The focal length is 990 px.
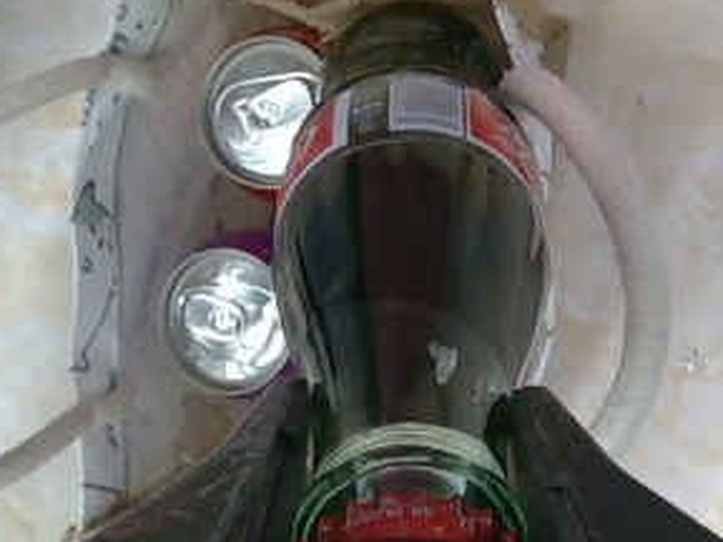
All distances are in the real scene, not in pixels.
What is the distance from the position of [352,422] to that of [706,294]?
339 mm

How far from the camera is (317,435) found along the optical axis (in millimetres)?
130

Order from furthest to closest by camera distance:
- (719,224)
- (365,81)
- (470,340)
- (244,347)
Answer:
1. (719,224)
2. (244,347)
3. (365,81)
4. (470,340)

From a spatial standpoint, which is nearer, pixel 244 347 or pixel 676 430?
pixel 244 347

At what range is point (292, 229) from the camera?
173 millimetres

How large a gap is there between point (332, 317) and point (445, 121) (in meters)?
0.052

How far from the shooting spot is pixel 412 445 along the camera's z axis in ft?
0.370

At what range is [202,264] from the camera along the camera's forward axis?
365 mm

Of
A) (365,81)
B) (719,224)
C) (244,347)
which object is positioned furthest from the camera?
(719,224)

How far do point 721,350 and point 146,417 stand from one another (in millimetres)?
246

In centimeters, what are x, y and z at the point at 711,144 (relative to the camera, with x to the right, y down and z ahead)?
(15.4, -5.6, 42.0)

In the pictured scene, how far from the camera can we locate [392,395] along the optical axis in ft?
0.422

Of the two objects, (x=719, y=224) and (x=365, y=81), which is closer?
(x=365, y=81)

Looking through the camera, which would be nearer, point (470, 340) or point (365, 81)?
point (470, 340)

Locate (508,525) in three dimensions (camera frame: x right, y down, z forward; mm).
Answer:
(13, 23, 89)

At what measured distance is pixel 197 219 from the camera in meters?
0.403

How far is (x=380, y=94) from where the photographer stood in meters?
0.193

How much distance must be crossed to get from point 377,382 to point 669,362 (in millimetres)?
333

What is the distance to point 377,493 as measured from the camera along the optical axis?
97 mm

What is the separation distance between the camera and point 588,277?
44.0 centimetres

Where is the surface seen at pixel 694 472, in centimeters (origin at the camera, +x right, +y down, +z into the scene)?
(15.1, 9.2, 43.6)

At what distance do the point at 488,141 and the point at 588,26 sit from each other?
0.901 feet

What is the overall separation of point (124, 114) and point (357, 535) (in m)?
0.277
